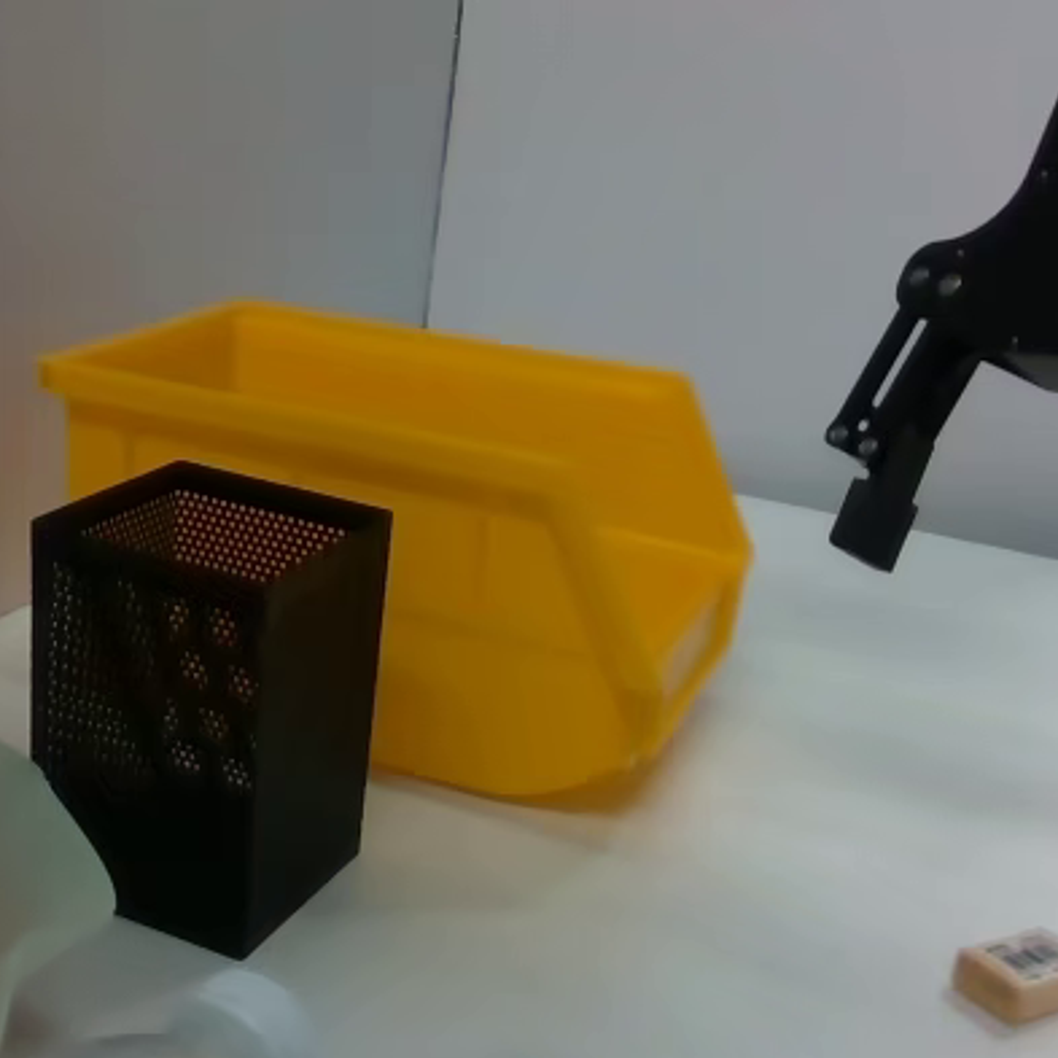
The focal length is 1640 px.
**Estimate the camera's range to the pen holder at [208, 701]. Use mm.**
410 millimeters or so.

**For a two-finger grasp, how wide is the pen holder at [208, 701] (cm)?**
I'd estimate 9.5 centimeters.

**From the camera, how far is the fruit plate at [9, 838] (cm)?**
Around 39.8 centimeters.

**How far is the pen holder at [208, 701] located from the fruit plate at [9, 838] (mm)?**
Looks like 59 millimeters.

